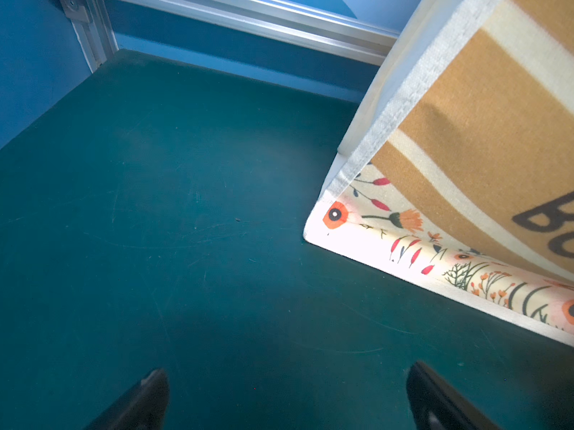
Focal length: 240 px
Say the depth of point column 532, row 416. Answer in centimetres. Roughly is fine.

15 cm

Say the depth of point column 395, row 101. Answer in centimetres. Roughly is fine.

12 cm

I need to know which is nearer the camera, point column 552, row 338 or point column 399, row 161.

Point column 399, row 161

